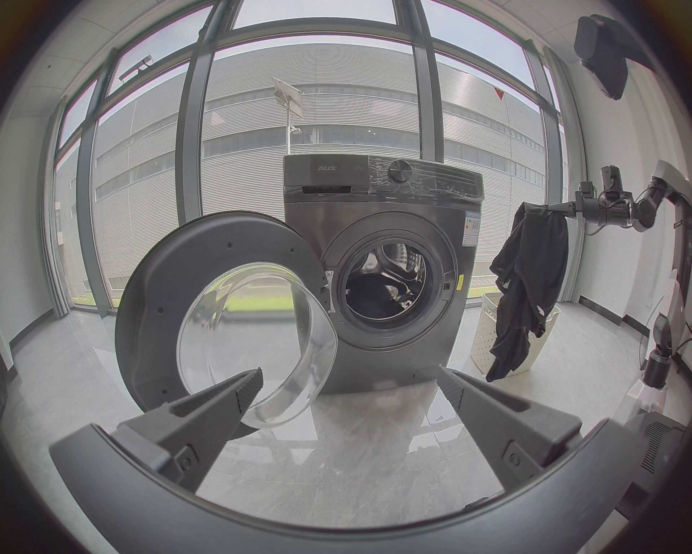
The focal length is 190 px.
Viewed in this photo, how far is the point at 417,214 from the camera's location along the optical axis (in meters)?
0.477

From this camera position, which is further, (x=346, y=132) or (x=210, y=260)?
(x=346, y=132)

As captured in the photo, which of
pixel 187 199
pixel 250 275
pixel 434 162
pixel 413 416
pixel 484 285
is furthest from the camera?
pixel 484 285

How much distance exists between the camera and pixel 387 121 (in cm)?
91.3

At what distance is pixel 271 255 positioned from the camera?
31.7cm

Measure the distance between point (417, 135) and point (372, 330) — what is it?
3.825 ft

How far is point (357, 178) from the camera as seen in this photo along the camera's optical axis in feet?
1.403

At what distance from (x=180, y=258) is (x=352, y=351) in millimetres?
546

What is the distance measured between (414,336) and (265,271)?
53.3cm

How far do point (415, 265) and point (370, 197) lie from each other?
25.6 cm

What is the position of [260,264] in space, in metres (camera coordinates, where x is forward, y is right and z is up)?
(0.300, -0.141, 0.022)

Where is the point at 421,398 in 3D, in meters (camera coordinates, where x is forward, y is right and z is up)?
(0.646, 0.308, -0.490)

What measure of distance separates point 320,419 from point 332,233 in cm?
63.7

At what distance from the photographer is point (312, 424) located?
1.829 ft

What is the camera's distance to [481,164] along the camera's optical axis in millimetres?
989

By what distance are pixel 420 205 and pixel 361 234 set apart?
178mm

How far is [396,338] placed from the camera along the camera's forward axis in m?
0.609

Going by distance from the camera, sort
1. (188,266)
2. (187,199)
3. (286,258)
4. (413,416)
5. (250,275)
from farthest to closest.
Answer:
1. (187,199)
2. (413,416)
3. (286,258)
4. (250,275)
5. (188,266)

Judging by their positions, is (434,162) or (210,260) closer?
(210,260)

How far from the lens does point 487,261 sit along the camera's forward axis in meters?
1.264

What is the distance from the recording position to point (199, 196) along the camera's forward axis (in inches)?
36.45

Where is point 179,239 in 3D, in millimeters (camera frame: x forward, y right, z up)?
(188, -207, 48)

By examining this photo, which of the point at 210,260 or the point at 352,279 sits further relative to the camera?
the point at 352,279
